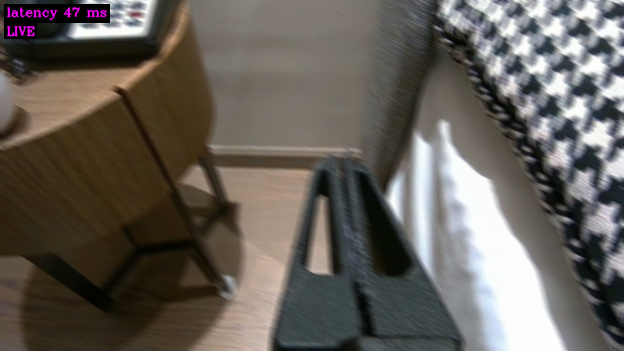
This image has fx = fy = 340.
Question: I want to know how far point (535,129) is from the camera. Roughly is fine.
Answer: About 23 centimeters

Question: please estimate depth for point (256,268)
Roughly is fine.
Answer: About 79 centimeters

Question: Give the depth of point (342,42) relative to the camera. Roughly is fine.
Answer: About 63 centimeters

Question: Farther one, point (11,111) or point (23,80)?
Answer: Point (23,80)

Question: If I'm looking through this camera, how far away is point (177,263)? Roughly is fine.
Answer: About 81 centimeters

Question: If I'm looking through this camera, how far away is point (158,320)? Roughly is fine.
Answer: About 72 centimeters

